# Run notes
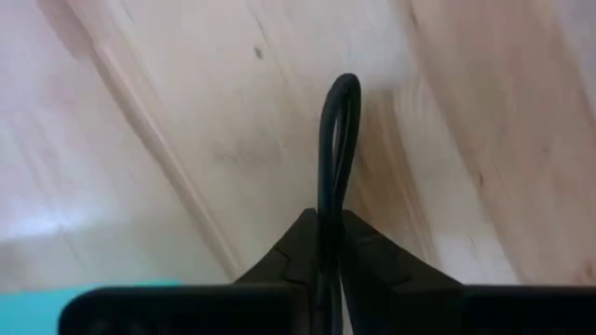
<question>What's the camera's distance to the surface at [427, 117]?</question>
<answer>~0.128 m</answer>
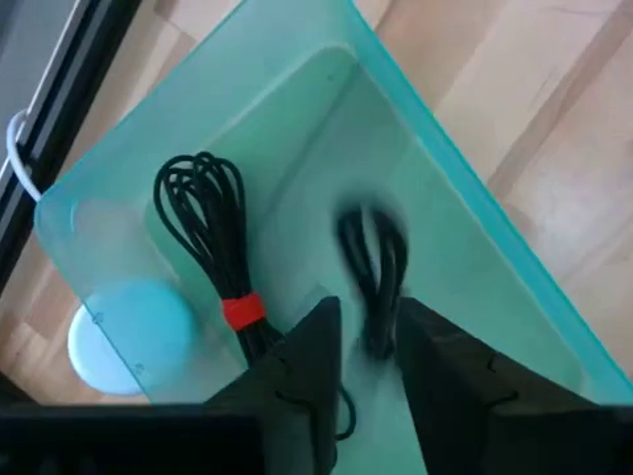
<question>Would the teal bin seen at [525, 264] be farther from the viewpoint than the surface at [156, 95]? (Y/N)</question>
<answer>N</answer>
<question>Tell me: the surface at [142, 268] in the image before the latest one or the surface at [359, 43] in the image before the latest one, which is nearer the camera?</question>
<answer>the surface at [359, 43] in the image before the latest one</answer>
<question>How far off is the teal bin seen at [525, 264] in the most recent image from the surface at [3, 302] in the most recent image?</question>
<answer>~0.368 m</answer>
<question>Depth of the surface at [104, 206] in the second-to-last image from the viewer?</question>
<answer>~0.144 m</answer>
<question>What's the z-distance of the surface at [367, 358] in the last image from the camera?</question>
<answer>~0.265 m</answer>
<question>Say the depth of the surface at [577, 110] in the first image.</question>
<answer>~0.124 m</answer>
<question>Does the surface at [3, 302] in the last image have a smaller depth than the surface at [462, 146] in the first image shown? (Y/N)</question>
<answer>N</answer>
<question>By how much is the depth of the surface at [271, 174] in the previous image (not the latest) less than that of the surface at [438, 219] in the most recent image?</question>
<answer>0.109 m</answer>
